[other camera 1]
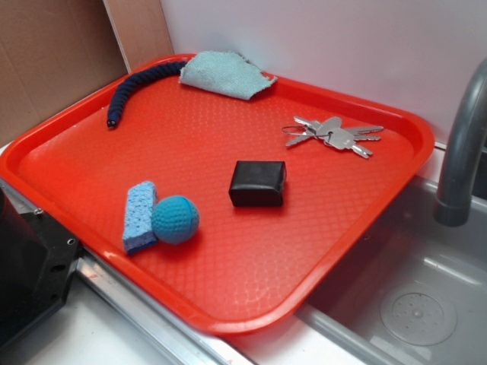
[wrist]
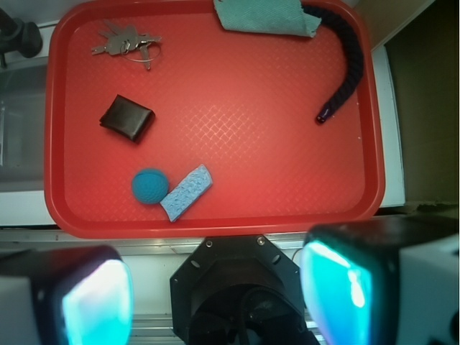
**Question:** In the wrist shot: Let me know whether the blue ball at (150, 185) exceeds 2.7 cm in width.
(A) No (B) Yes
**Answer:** (B) Yes

